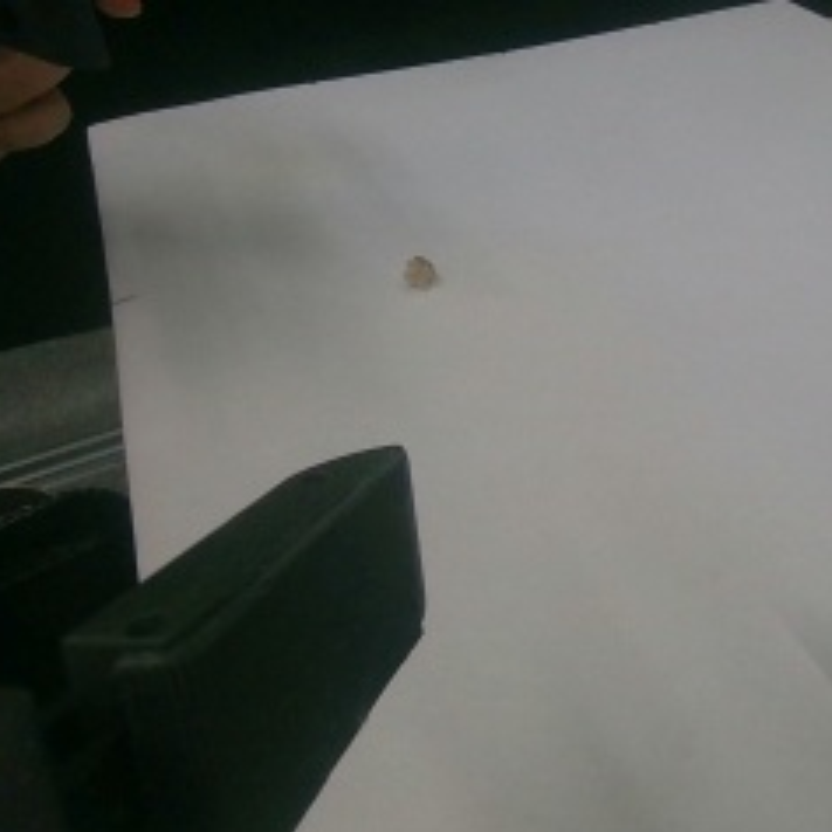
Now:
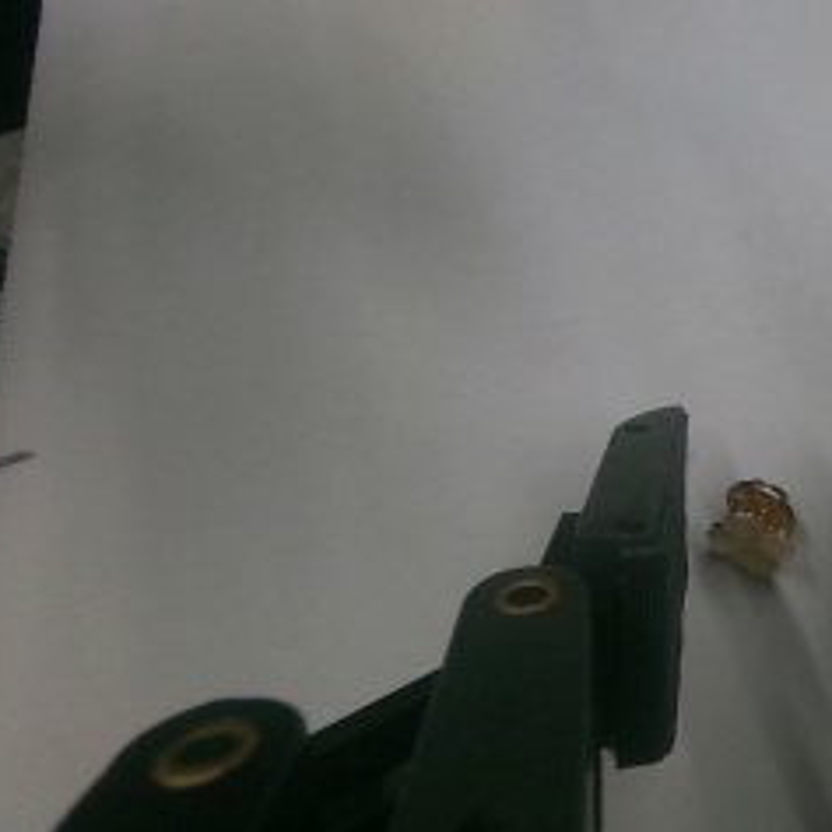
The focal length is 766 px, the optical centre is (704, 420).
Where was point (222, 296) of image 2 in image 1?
[199, 249]
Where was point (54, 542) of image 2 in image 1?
[143, 313]
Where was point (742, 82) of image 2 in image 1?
[424, 172]
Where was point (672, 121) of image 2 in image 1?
[393, 186]
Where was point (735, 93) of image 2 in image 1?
[421, 175]
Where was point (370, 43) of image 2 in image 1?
[254, 172]
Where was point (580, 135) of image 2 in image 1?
[353, 193]
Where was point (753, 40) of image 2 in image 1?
[430, 159]
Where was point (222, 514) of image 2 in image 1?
[211, 300]
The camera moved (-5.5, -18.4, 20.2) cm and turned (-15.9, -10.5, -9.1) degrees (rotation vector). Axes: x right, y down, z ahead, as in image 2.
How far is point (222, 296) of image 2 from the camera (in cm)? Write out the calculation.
Same point in image 1: (199, 249)
Lens distortion: small
Corrected for the turn = (199, 249) rotated by (15.9, 10.5, 9.1) degrees = (385, -37)
Shift in y = -37 - 296 = -333 px
Pixels from centre = -37 - 420 = -457 px
Depth = (focal length × move down - pixels from centre × move ahead) / shift = (766 × (-18.4) - (-457) × 20.2) / (-333) = (-14094.4 - (-9231.4)) / (-333) = -4863 / (-333) = 14.6 cm
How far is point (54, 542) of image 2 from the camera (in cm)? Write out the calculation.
Same point in image 1: (143, 313)
Lens distortion: small
Corrected for the turn = (143, 313) rotated by (15.9, 10.5, 9.1) degrees = (335, 29)
Shift in y = 29 - 542 = -513 px
Pixels from centre = 29 - 420 = -391 px
Depth = (focal length × move down - pixels from centre × move ahead) / shift = (766 × (-18.4) - (-391) × 20.2) / (-513) = (-14094.4 - (-7898.2)) / (-513) = -6196.2 / (-513) = 12.1 cm
